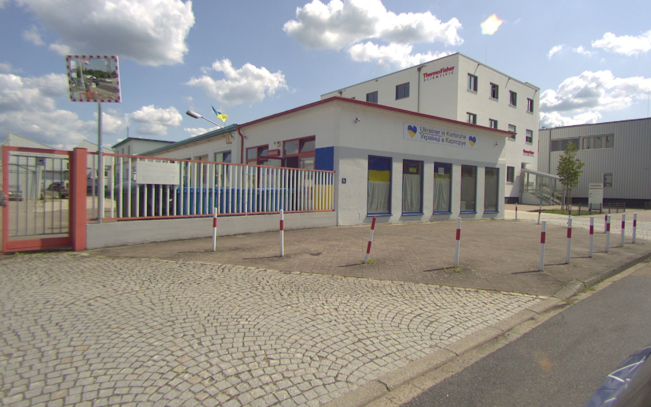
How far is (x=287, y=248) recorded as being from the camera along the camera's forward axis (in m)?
8.32

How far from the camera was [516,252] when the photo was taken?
8403 mm

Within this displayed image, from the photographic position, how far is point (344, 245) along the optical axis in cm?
906

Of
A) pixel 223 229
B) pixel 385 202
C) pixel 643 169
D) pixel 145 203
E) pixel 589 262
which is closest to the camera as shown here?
pixel 589 262

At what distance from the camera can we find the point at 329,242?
9.30m

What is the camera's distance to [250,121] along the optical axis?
17862 millimetres

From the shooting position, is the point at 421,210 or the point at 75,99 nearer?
the point at 75,99

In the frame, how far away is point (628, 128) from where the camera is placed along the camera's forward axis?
43.9 meters

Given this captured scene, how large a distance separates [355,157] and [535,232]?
6.89 m

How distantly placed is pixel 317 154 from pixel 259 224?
4552 millimetres

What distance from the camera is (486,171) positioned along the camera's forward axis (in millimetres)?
20206

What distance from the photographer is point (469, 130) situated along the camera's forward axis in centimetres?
1759

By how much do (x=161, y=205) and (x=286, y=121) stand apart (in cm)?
844

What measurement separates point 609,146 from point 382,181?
4619 centimetres

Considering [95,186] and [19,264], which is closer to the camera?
[19,264]

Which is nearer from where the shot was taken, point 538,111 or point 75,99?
point 75,99

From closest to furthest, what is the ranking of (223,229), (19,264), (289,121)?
(19,264), (223,229), (289,121)

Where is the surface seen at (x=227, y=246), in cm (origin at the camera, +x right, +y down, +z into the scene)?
(-227, 95, 839)

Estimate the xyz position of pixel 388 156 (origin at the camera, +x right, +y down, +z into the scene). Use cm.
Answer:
(257, -185, 1474)

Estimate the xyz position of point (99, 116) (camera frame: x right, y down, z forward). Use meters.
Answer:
(-4.72, -1.75, 7.59)

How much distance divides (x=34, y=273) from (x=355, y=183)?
10.1m

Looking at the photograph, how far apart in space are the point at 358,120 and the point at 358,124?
0.12 m

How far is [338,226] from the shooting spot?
42.2ft
